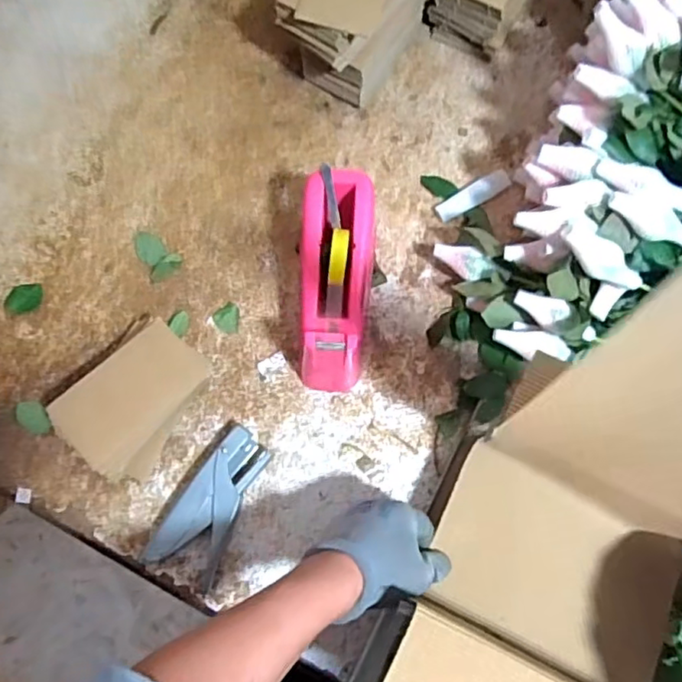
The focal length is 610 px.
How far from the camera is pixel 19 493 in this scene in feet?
1.93

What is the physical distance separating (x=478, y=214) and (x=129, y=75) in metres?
0.45

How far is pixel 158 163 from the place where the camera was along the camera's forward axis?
2.297 feet

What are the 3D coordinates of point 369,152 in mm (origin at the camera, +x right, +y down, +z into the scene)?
(34, -221, 711)

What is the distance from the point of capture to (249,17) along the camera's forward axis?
761 mm

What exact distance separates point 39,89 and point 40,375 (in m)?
0.35

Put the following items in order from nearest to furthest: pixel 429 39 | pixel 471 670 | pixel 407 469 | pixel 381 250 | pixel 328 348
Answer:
pixel 471 670, pixel 328 348, pixel 407 469, pixel 381 250, pixel 429 39

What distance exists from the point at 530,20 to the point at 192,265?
52.5 centimetres

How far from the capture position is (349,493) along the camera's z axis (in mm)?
608

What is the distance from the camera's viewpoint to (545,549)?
0.54 meters

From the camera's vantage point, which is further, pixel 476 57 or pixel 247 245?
pixel 476 57

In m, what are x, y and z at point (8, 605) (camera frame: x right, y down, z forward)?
(-0.630, 0.502, 1.147)

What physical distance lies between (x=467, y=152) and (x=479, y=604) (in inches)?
19.25

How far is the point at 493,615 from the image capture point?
20.92 inches

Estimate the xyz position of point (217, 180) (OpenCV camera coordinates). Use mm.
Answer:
(-142, -185, 697)

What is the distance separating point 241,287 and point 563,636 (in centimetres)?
45.9

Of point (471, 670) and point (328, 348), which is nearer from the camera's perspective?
point (471, 670)

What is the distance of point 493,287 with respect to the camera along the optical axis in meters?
0.62

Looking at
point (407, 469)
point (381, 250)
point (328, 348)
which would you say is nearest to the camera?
point (328, 348)

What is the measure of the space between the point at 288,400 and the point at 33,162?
1.327 feet

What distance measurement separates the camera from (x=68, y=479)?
0.60m

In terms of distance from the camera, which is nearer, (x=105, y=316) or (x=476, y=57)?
(x=105, y=316)

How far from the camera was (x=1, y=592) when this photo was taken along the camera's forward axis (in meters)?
1.16
